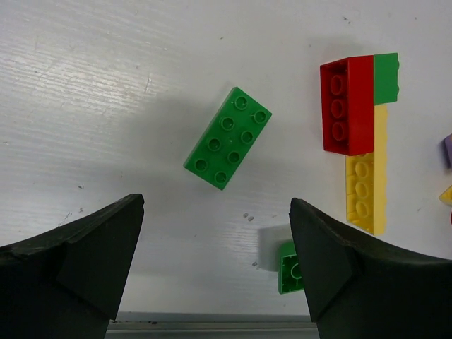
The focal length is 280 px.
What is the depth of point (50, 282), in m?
0.073
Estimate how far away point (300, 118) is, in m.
0.205
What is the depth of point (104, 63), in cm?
16.7
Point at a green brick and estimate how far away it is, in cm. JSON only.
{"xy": [241, 119], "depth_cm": 18.7}
